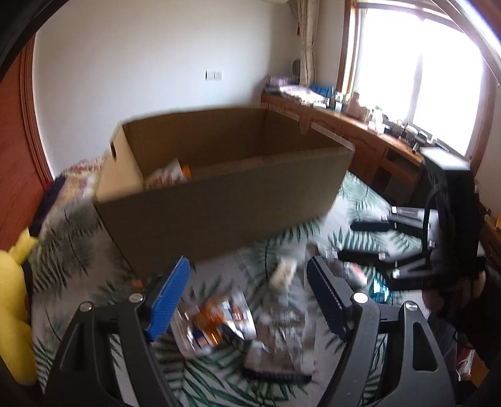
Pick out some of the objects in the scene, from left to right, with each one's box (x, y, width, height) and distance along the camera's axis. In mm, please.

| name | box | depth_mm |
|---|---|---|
| cardboard box | [94, 106, 259, 169] | 168 |
| clear plastic package | [171, 290, 85, 69] | 148 |
| white light switch | [205, 70, 17, 11] | 1591 |
| clear plastic package | [243, 278, 74, 106] | 134 |
| wooden cabinet | [340, 123, 46, 62] | 1102 |
| pink bottle | [346, 92, 15, 27] | 1320 |
| blue plastic wrapper | [369, 278, 22, 26] | 193 |

